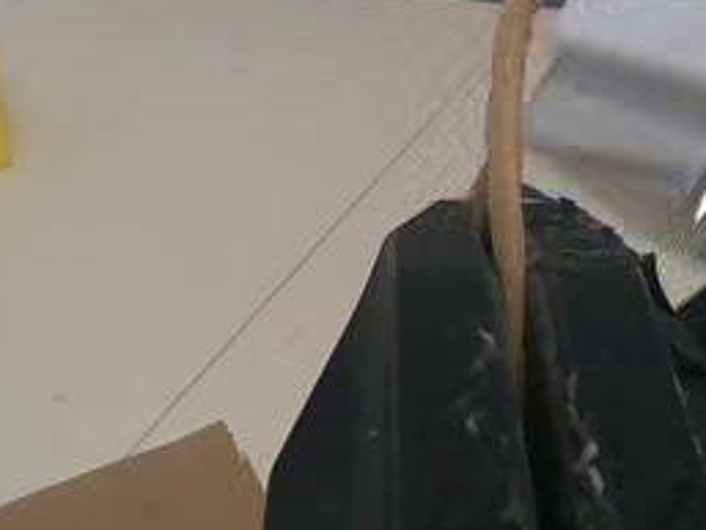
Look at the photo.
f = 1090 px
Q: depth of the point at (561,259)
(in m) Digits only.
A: 0.075
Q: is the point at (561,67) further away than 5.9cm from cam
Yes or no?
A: yes
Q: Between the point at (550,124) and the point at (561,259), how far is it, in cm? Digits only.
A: 5.2
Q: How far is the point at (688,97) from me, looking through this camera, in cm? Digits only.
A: 11.3
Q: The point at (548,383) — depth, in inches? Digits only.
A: 2.6
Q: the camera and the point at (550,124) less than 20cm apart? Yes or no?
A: yes
